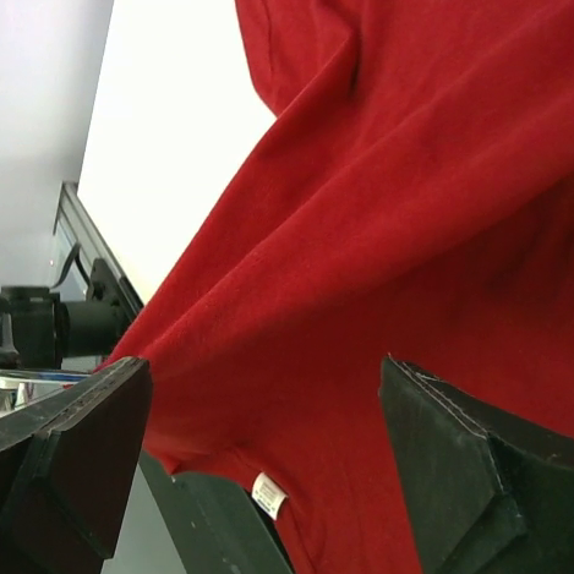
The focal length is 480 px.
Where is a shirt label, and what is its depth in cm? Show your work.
Position in the image: (267, 493)
Edges: (254, 483), (280, 506)
Size in the image = sqrt((280 - 254)^2 + (506 - 483)^2) = 35 px
Real size: about 2.4 cm
Distance = focal length * real size / size in the image = 480 * 2.4 / 35 = 32.9 cm
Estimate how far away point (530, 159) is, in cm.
18.5
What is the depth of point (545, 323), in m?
0.20
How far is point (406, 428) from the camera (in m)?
0.13
